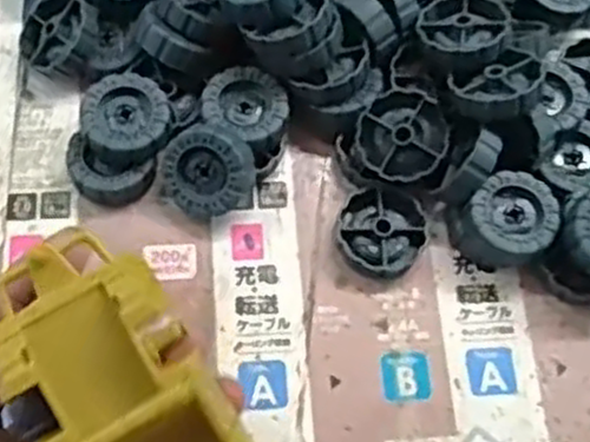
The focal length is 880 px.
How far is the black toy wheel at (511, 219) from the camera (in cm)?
37.8
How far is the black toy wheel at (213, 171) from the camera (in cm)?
37.7
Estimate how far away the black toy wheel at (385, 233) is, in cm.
38.0
